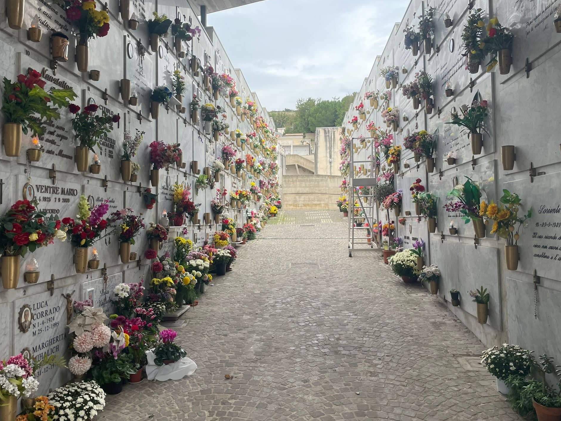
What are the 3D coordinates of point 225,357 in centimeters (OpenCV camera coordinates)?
(-68, 183, 497)

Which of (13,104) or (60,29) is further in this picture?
(60,29)

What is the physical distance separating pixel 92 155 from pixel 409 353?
181 inches

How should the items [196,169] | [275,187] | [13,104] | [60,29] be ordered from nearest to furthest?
[13,104] < [60,29] < [196,169] < [275,187]

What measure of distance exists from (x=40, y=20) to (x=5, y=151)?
1.44 meters

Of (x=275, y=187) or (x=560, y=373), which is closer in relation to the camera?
(x=560, y=373)

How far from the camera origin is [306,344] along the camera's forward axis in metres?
5.42

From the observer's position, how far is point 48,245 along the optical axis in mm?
3781

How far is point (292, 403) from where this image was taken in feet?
12.7

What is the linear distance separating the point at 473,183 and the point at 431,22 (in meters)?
3.80

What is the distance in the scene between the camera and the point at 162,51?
7.41 m

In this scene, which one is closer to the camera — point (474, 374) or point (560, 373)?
point (560, 373)

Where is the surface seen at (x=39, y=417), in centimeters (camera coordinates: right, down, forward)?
(-192, 165, 317)

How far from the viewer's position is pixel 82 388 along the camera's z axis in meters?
3.65

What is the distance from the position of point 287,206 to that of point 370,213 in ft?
47.3

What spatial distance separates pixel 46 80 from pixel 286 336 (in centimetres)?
429

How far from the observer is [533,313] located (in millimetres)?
3927

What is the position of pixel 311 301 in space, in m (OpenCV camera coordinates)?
(0.58, 1.68, 7.43)

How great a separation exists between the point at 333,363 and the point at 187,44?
7603mm

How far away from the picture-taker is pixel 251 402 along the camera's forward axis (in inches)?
153

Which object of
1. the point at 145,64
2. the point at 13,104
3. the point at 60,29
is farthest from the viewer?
the point at 145,64

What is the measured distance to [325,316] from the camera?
657cm

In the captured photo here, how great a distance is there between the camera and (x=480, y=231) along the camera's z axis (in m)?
4.97
